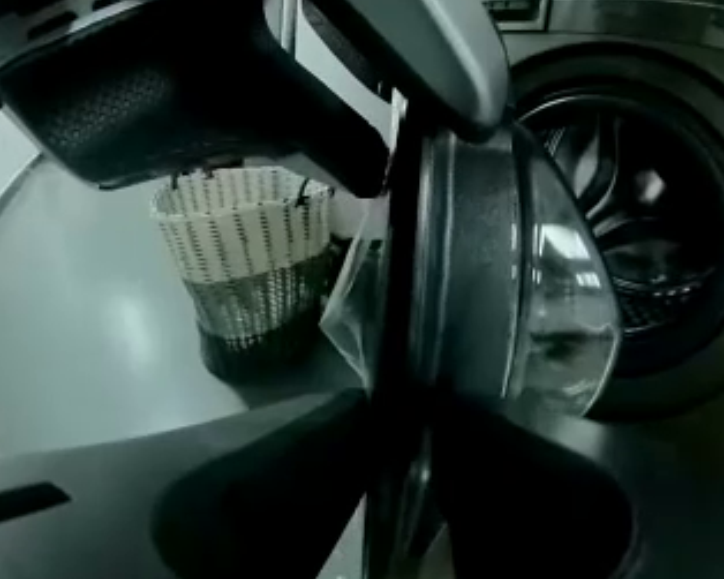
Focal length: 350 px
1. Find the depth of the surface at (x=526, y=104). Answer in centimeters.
It's roughly 36.9 cm from the lens.
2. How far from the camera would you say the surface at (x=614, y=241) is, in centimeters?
About 67.6 cm.
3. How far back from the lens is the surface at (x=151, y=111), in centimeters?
I'd estimate 6.9 cm.
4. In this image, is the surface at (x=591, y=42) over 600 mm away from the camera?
Nope
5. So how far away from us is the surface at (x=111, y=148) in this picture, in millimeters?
Approximately 70 mm.
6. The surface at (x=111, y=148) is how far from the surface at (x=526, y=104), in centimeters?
It comes to 44.8 cm.
